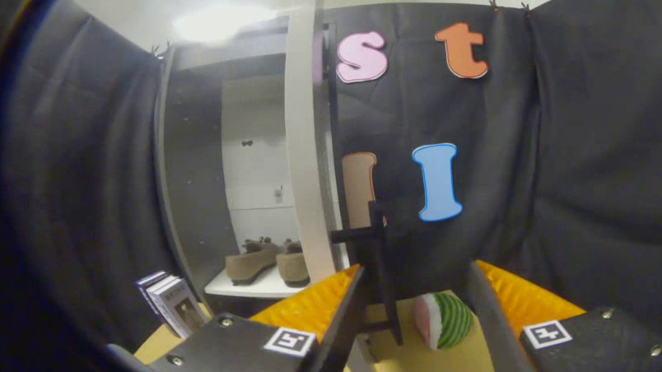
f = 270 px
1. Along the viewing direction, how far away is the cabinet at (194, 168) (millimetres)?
About 600 millimetres
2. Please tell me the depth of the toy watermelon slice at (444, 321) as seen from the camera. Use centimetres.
About 58 centimetres
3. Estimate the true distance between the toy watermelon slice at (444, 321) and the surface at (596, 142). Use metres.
About 0.72 metres
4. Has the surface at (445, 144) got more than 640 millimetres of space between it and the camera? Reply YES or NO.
YES
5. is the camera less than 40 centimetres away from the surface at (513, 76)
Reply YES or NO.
NO
